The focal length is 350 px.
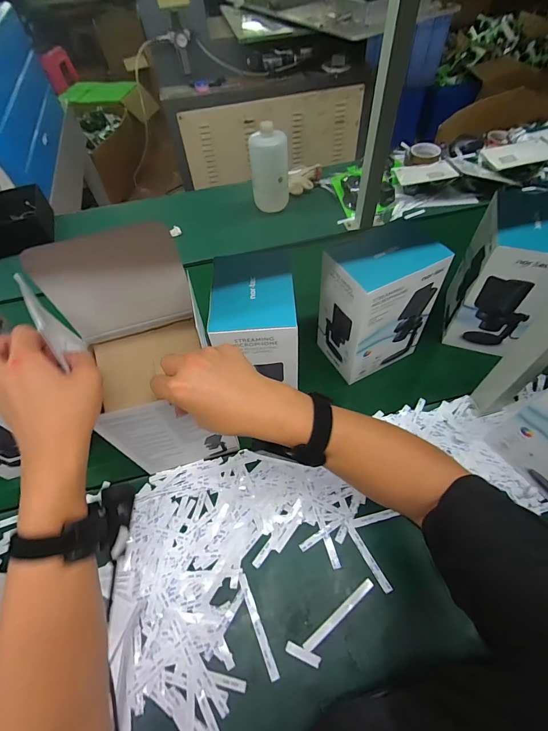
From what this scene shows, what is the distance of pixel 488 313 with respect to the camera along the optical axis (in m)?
0.61

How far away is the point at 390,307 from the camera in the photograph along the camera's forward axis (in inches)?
20.53

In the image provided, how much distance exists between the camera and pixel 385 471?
0.36m

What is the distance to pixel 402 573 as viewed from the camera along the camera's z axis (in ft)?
1.58

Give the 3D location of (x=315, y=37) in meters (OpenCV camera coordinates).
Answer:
(0.185, -1.441, 1.536)

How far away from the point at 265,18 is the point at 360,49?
0.57 m

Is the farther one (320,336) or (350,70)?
(350,70)

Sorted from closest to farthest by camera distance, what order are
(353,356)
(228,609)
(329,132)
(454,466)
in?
(454,466) → (228,609) → (353,356) → (329,132)

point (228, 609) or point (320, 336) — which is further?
point (320, 336)

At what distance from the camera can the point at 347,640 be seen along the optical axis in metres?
0.44

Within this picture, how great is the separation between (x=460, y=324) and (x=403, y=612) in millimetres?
481

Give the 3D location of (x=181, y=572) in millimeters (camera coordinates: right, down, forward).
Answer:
(-130, 291, 490)

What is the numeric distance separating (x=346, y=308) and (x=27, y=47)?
6.324 ft

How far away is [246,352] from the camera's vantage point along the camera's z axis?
471mm

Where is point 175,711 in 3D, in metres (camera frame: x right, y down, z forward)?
(-0.117, 0.409, 0.413)

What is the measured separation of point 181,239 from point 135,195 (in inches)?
73.65

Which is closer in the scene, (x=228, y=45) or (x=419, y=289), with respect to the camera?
(x=419, y=289)

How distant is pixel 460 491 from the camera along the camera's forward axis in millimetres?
339

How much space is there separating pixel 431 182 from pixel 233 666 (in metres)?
1.12

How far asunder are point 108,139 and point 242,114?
39.07 inches

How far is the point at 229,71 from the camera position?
5.256 ft

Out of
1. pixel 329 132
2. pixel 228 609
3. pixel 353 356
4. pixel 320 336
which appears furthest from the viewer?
pixel 329 132

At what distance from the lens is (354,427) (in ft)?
1.21
